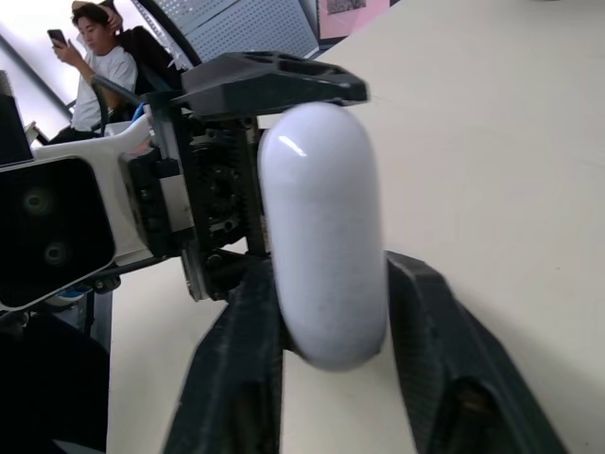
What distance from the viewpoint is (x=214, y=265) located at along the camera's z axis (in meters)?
0.142

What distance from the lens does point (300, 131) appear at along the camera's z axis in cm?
6.4

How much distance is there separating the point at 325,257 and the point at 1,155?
12.1 centimetres

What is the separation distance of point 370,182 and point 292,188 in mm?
15

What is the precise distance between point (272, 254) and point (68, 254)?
10.1cm

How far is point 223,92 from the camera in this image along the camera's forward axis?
0.096 meters

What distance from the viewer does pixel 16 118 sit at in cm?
12.2

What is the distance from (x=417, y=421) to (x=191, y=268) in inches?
4.20

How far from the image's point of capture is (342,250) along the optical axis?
6.4cm

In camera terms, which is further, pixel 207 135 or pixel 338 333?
pixel 207 135

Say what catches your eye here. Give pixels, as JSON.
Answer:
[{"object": "seated person", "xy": [95, 48]}]

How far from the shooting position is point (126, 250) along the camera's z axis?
0.485ft

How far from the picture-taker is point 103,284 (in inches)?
5.96

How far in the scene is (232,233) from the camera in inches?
5.81

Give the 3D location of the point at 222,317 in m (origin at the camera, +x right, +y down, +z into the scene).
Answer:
(-0.014, 0.016, 0.066)

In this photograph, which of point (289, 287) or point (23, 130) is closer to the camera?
point (289, 287)

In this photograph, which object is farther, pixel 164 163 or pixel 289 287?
pixel 164 163

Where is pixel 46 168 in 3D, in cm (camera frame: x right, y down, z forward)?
(-8.9, -2.0, 12.6)
